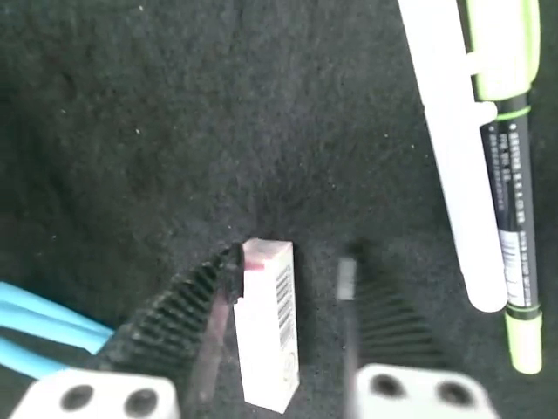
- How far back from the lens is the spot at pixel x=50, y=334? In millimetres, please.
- Approximately 144 mm
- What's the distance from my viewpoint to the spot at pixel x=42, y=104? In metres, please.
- Approximately 0.118 m
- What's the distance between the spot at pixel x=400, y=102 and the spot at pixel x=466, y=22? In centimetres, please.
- Approximately 2.4 cm
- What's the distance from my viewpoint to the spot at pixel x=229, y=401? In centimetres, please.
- Approximately 16.3 cm
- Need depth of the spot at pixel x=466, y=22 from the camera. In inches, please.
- Approximately 3.9 in
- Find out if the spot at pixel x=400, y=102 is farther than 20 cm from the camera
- No
